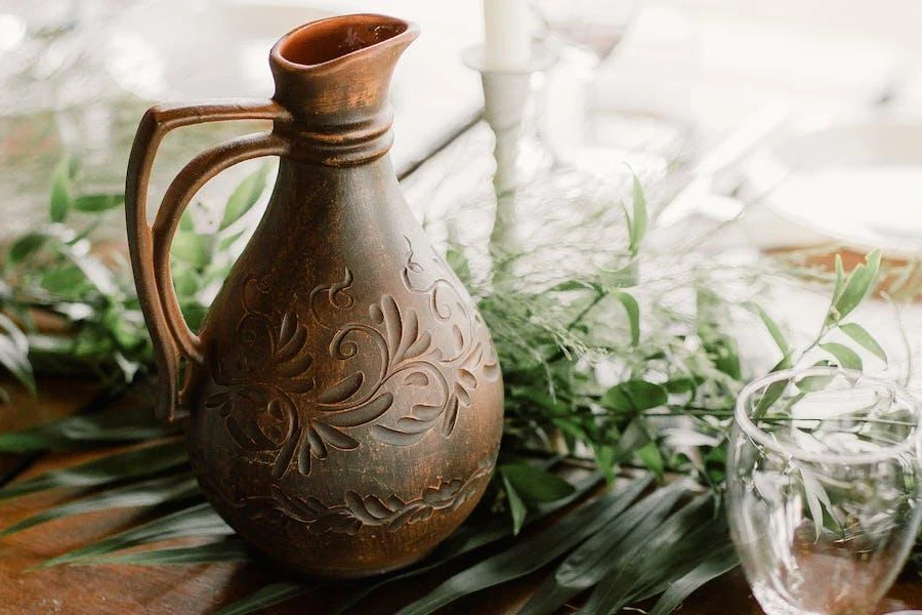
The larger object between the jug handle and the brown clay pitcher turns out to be the brown clay pitcher.
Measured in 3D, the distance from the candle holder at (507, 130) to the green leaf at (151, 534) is 29.9 cm.
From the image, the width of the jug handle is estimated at 8.0 cm.
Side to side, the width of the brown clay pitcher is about 15.1 cm.
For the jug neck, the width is 5.8 cm.
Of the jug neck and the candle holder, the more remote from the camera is the candle holder.
